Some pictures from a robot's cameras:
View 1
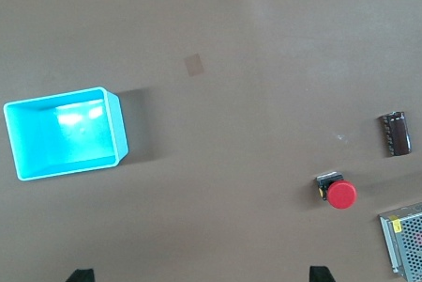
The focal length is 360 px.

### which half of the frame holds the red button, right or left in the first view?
right

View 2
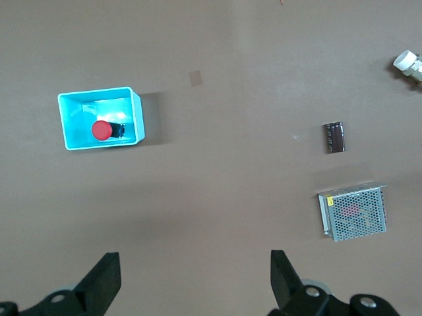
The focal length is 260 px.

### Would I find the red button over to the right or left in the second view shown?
left

